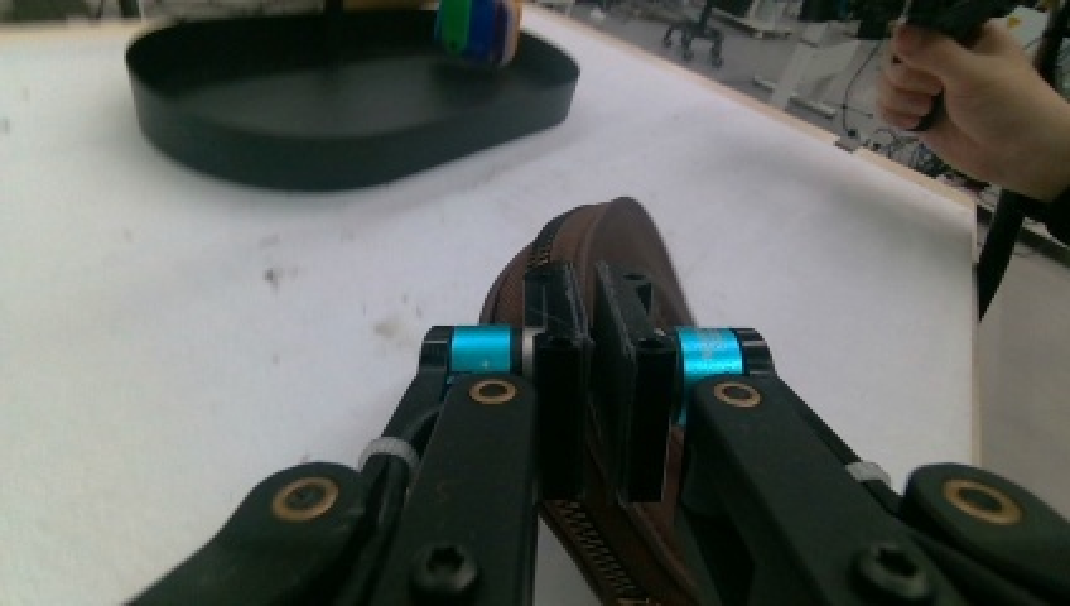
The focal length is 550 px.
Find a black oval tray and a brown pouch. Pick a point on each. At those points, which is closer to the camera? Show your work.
Black oval tray: at (296, 102), depth ≈ 32.3 cm
Brown pouch: at (619, 536), depth ≈ 10.0 cm
Compare the depths: 10.0 < 32.3
Answer: brown pouch
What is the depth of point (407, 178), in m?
0.289
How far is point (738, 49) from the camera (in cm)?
372.2
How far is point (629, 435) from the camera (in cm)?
8.5
